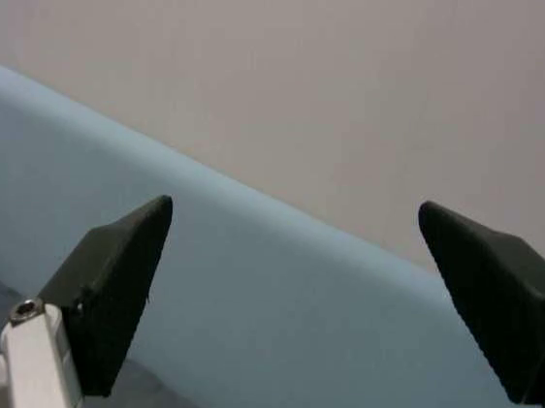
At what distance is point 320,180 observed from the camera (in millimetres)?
713

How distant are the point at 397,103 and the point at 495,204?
257 mm

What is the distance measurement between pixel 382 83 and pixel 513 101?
0.839ft

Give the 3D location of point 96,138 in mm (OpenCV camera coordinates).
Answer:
(-412, -116, 730)

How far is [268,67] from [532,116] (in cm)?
54.6

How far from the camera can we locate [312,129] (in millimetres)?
704

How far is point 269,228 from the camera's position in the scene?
676mm

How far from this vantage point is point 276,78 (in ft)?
2.310

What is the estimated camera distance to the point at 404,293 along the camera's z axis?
2.108ft

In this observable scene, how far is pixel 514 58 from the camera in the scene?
2.155 ft

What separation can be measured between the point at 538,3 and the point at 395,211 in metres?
0.423

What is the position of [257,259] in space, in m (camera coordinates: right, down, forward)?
(-0.032, 0.090, 0.680)

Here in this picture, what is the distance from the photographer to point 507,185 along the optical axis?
2.130 ft

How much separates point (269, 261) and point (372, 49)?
15.75 inches

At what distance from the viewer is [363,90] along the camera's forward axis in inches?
26.63

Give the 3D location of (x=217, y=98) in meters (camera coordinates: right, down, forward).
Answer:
(-0.128, -0.185, 0.735)

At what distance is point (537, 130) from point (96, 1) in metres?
1.000

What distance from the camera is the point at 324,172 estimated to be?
2.327ft
